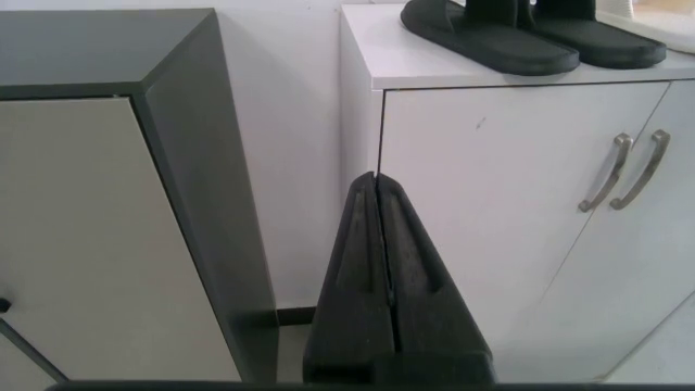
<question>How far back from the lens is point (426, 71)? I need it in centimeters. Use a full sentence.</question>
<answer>In camera coordinates, point (426, 71) has a depth of 31.6 cm.</answer>
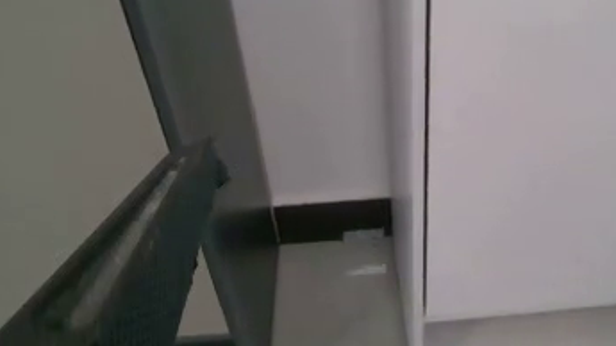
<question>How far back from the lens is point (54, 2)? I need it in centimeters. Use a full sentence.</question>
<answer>In camera coordinates, point (54, 2) has a depth of 38.7 cm.</answer>
